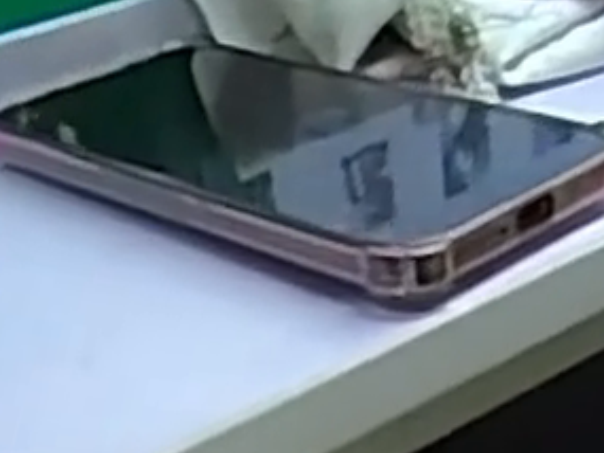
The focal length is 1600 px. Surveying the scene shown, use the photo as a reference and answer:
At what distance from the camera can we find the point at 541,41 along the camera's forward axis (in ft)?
1.460

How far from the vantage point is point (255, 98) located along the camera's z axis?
0.506 metres

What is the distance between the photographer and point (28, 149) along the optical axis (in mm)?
412

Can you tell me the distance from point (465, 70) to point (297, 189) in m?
0.151

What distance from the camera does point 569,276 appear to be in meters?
0.346

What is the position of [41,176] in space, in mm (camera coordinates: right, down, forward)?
(-66, -13, 411)

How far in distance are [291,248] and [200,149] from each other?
7.32 inches

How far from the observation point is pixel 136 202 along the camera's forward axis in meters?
0.382

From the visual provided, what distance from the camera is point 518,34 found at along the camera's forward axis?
442 mm

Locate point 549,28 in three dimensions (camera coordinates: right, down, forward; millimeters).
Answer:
(70, -56, 447)

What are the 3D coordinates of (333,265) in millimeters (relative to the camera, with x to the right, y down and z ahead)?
(7, 8, 335)

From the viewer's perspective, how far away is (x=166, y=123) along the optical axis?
50.5 centimetres

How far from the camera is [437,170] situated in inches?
23.13

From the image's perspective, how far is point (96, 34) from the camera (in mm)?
480
